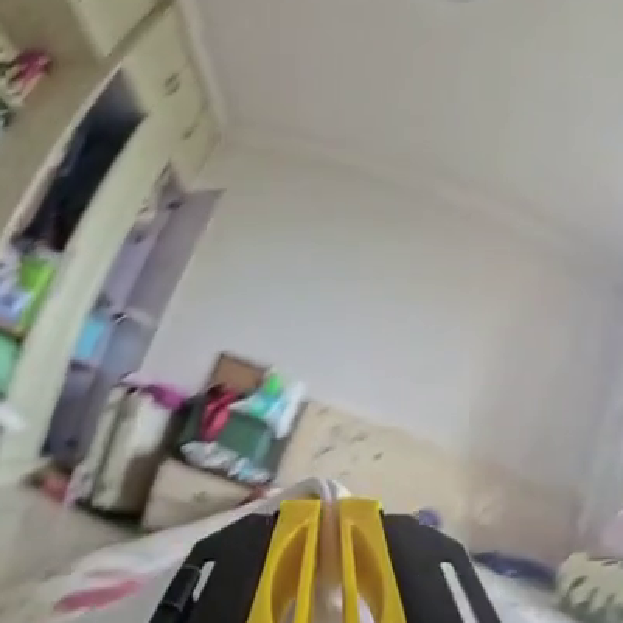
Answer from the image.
- Give the range difference of the surface at 252,196 relative to the surface at 157,519. Use m.
- The surface at 252,196 is farther by 1.78 meters.
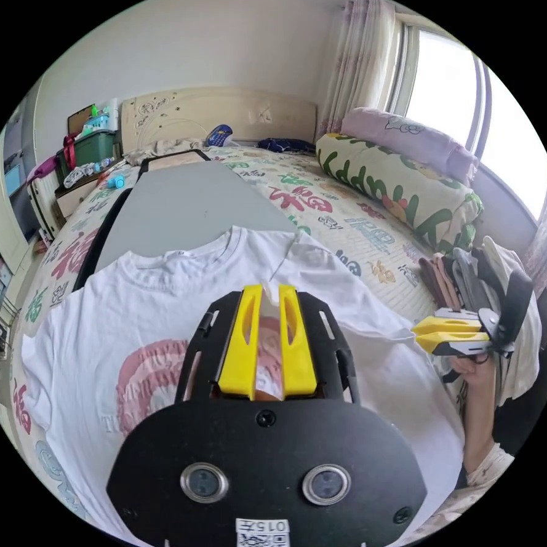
- Give the range difference of the surface at 280,205 relative to the surface at 152,397. Use m.
- The surface at 280,205 is farther by 0.50 meters.
